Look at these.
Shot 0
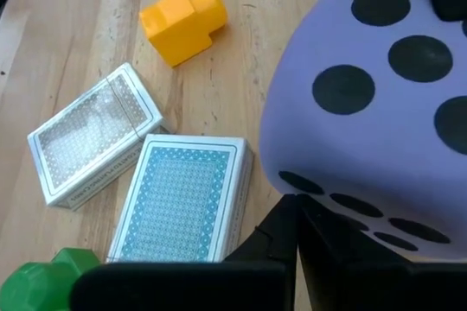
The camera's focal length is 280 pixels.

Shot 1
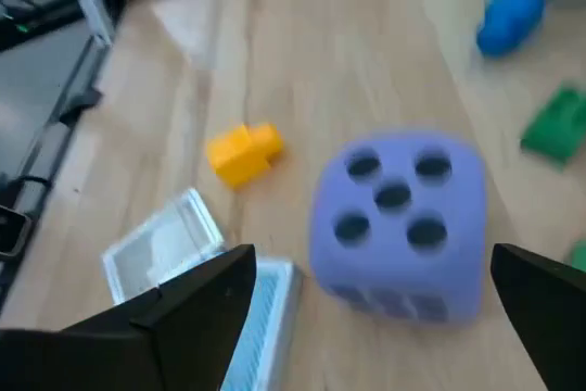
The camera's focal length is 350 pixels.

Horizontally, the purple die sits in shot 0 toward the right.
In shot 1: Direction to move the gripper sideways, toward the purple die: right.
